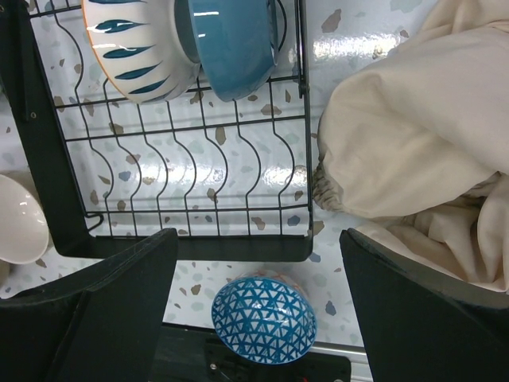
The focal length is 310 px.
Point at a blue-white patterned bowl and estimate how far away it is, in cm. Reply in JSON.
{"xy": [264, 318], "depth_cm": 39.2}
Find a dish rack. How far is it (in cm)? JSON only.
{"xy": [205, 167], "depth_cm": 35.7}
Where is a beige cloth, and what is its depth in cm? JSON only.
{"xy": [414, 131], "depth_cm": 23.9}
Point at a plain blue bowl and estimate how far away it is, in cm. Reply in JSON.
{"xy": [235, 31], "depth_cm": 20.2}
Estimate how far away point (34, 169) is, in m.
0.326
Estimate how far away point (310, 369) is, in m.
0.412
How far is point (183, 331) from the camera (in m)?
0.445
